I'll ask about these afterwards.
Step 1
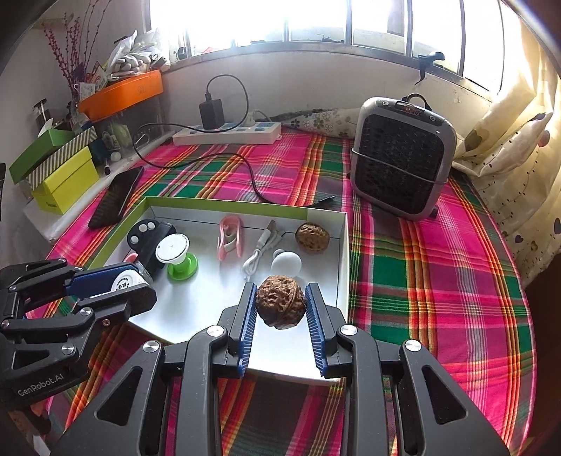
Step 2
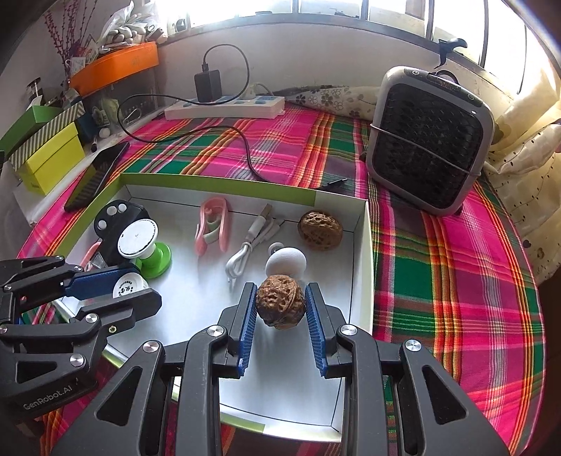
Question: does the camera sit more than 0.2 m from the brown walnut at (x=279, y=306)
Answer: no

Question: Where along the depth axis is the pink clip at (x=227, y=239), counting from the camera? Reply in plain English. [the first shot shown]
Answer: Estimated at 0.21 m.

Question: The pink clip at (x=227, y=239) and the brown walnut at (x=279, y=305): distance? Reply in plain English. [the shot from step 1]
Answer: Just about 0.12 m.

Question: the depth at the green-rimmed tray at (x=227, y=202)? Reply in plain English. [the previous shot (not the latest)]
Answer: 0.21 m or so.

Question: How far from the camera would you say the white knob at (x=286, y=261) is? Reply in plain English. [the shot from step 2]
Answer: About 0.13 m from the camera.

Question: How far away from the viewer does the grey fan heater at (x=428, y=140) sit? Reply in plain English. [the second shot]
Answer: 0.14 m.

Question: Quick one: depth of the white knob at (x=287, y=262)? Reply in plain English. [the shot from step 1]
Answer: The depth is 0.17 m.

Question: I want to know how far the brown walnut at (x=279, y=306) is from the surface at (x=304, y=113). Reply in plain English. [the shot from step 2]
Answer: Roughly 0.37 m.

